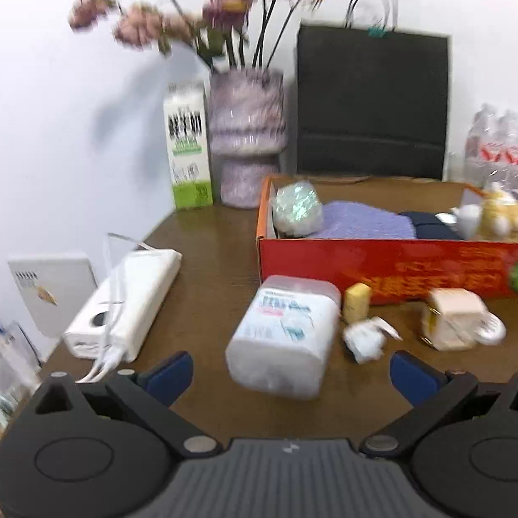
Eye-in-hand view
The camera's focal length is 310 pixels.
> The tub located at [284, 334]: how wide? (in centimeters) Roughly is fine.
around 6 cm
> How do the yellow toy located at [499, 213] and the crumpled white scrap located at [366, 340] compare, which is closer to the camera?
the crumpled white scrap
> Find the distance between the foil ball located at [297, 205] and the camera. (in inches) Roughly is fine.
around 13 in
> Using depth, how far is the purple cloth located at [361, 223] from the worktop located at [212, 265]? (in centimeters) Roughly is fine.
around 18 cm
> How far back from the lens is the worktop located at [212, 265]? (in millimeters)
around 350 mm
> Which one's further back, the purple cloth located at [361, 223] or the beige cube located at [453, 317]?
the purple cloth
